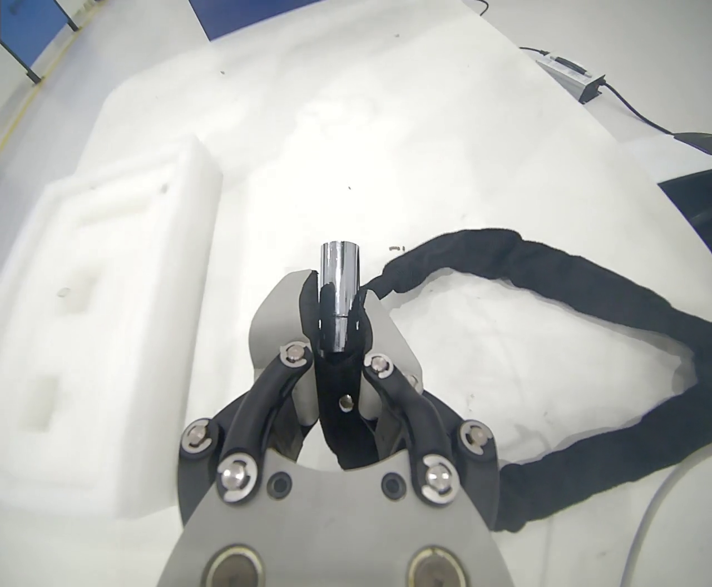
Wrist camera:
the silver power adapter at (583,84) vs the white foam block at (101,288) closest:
the white foam block
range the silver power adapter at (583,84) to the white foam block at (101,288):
1599 millimeters
